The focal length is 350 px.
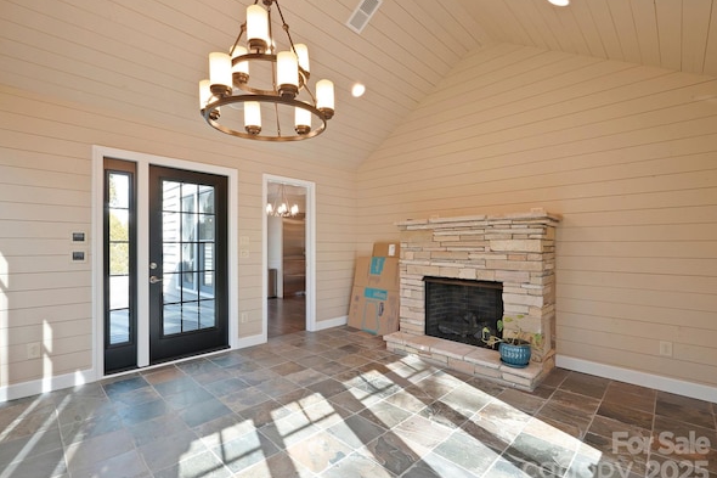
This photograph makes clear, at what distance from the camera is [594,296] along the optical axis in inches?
137

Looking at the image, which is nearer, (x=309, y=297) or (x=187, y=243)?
(x=187, y=243)

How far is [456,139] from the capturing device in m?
4.50

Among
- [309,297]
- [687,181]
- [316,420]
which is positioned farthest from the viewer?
[309,297]

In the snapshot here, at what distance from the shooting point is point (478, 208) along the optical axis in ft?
14.1

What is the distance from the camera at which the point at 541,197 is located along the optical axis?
12.5 feet

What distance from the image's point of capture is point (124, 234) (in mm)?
3482

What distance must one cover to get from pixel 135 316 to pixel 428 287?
3.30 meters

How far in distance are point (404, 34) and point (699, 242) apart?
131 inches

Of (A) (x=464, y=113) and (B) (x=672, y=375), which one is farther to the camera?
(A) (x=464, y=113)

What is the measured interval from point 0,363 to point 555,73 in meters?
5.78

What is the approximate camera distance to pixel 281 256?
8.52 m

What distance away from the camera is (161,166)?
3.69m

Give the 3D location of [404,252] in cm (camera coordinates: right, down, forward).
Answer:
(59, 18, 452)

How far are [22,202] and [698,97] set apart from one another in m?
5.75

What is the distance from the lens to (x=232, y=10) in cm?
290

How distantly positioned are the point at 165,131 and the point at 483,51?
3750 mm

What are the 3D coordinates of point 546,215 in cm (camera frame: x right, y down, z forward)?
(175, -21, 331)

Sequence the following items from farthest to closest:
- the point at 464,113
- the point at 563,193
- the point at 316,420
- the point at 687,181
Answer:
the point at 464,113 > the point at 563,193 > the point at 687,181 > the point at 316,420

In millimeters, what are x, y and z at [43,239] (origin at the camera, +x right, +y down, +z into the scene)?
(-2740, 1, 2942)

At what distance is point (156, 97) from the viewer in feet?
11.0

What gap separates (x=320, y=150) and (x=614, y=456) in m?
4.33
